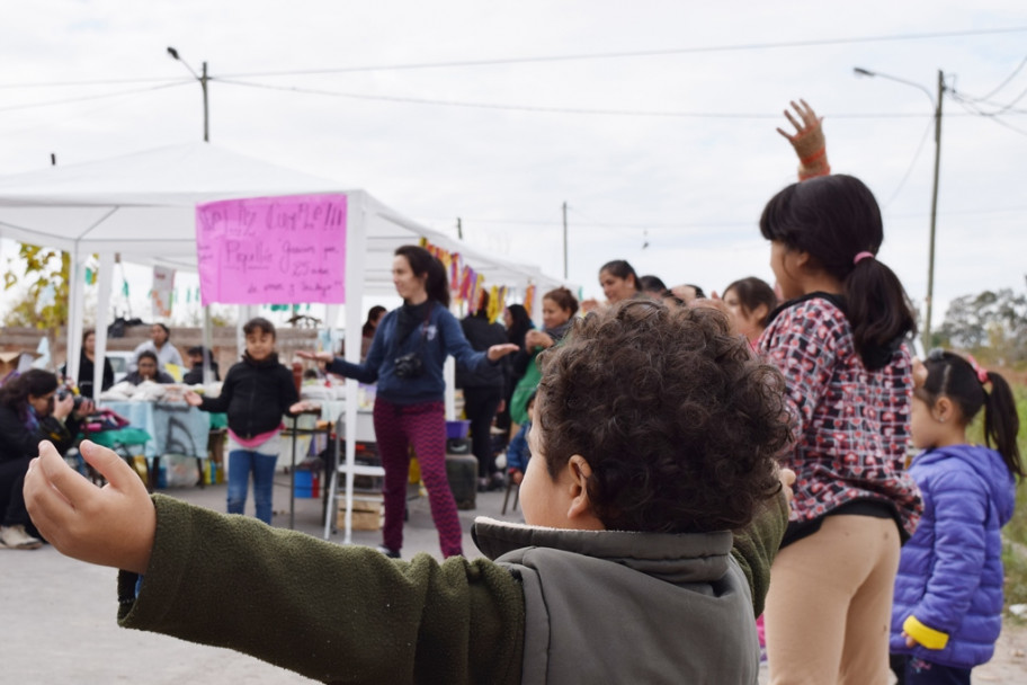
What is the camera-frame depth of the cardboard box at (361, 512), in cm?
749.6
